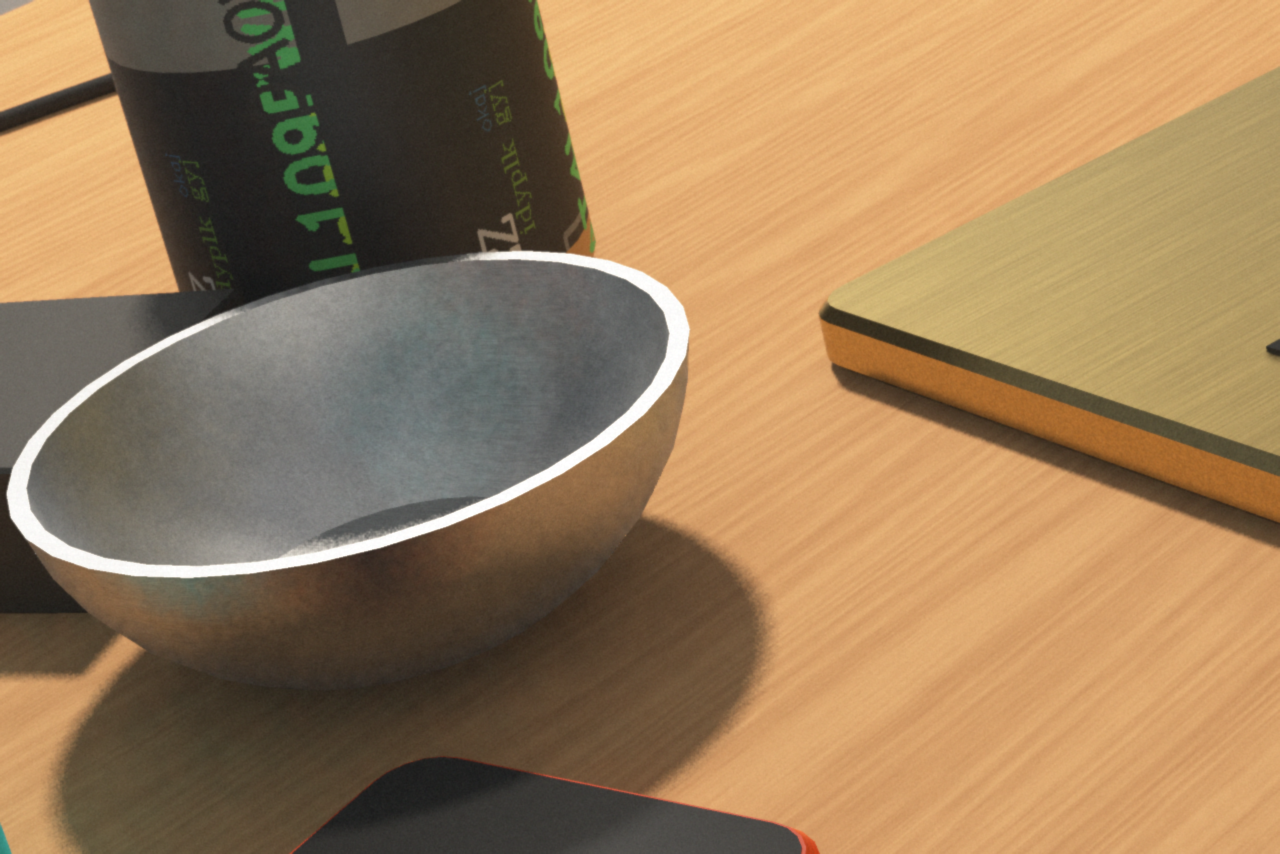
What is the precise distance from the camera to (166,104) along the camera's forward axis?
52.7 centimetres

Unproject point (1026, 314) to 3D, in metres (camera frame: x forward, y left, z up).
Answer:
(0.485, -0.064, 0.019)

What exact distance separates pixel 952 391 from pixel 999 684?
0.086 meters

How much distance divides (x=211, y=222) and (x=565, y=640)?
5.19 inches

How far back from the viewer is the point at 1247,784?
372 mm

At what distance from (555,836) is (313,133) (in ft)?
0.590

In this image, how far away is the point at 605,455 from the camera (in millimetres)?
417

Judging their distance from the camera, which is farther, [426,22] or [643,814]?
[426,22]

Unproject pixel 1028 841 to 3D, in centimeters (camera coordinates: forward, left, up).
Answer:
(37.2, -4.9, -5.2)

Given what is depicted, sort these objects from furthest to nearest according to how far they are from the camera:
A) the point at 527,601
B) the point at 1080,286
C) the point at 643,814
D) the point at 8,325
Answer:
the point at 8,325
the point at 1080,286
the point at 527,601
the point at 643,814

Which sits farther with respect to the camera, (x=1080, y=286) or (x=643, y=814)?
(x=1080, y=286)

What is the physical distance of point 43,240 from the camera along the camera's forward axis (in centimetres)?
66.6

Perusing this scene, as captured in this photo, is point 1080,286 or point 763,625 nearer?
point 763,625

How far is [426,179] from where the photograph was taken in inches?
20.77

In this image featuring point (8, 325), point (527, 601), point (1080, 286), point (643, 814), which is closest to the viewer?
point (643, 814)

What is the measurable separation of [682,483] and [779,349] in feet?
0.161

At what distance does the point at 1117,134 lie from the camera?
0.581 meters

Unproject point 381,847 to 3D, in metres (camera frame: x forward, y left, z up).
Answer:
(0.388, 0.034, -0.055)

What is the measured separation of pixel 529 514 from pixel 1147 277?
0.131 m

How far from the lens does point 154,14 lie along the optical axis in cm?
51.8

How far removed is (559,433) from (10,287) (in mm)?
204

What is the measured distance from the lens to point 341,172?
0.523 meters

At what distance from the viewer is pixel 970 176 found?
22.75 inches
